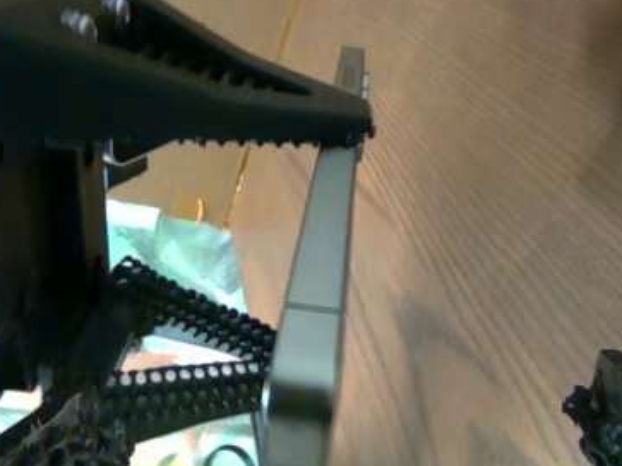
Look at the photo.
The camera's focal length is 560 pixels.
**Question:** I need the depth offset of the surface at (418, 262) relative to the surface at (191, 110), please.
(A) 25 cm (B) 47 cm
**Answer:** A

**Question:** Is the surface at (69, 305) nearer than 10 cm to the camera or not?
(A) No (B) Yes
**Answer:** A

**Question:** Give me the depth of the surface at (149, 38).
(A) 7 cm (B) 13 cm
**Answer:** B

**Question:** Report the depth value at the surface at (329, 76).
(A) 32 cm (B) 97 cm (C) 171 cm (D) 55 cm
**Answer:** D

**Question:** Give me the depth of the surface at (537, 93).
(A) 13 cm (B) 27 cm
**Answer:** B

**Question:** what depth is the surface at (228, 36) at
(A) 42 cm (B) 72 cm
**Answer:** B

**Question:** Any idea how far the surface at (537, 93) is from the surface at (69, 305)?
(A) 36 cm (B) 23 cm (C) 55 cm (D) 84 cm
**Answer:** B

